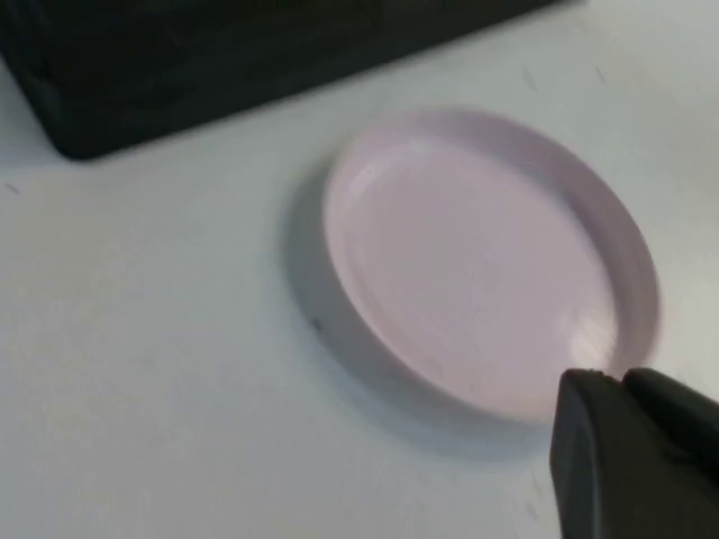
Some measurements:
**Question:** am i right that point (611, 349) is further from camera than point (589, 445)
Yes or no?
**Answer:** Yes

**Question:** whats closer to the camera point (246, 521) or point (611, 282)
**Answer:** point (246, 521)

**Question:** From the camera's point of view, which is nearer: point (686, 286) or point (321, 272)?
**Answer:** point (321, 272)

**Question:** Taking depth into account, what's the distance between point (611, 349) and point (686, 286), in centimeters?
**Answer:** 7.3

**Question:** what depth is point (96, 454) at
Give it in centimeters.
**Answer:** 27.1

